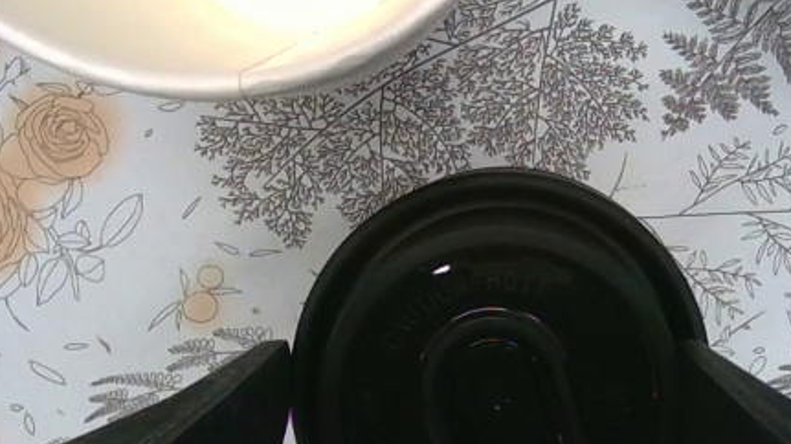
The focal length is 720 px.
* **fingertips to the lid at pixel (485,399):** 1.2 cm
